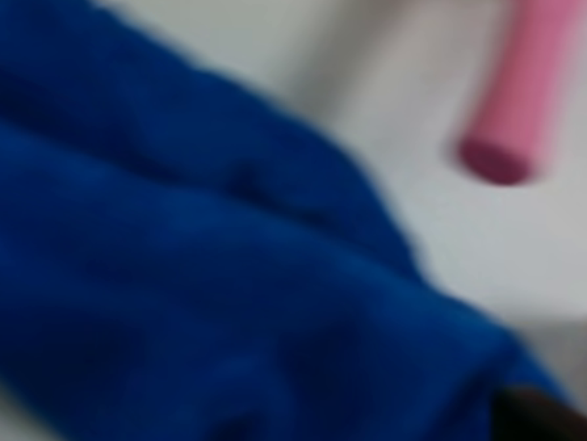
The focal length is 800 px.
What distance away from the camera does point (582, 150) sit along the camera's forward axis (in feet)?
0.901

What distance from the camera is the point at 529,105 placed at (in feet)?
0.683

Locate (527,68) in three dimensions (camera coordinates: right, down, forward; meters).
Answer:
(0.060, -0.039, 0.211)

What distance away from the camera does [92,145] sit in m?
0.209

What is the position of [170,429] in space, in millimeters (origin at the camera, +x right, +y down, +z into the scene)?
(-32, 55, 208)

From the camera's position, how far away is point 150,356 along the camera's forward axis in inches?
8.15

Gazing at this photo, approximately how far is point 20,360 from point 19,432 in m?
0.018

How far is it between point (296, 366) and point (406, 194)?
0.067 meters

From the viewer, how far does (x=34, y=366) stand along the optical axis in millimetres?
200

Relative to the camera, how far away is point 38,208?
200mm

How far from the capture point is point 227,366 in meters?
0.214

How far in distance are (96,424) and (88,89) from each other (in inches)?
3.43

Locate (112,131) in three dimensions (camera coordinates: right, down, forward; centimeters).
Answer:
(-4.8, -2.4, 21.1)

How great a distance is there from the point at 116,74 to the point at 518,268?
14.4cm

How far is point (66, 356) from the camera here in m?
0.202

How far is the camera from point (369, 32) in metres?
0.245

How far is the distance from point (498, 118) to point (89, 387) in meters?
0.125
